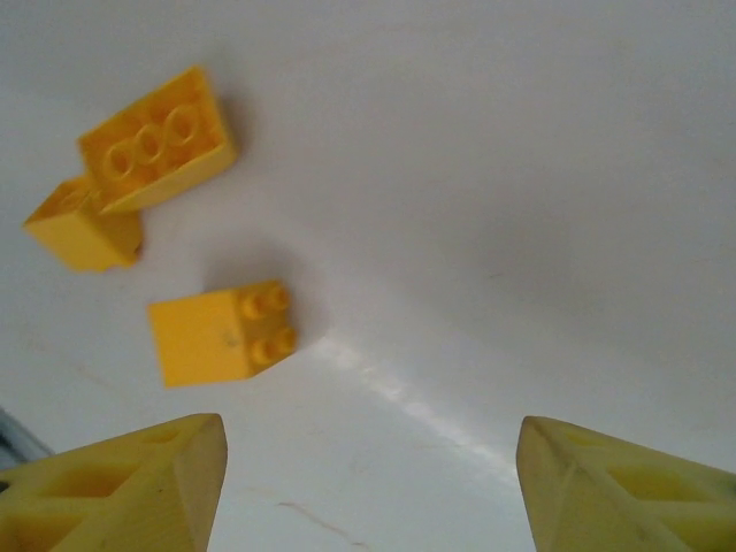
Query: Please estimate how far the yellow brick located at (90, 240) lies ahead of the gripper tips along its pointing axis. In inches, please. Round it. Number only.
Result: 4
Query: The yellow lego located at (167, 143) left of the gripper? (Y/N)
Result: Y
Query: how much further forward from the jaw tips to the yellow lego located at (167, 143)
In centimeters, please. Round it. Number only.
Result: 10
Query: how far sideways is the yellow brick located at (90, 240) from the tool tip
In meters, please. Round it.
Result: 0.11 to the left
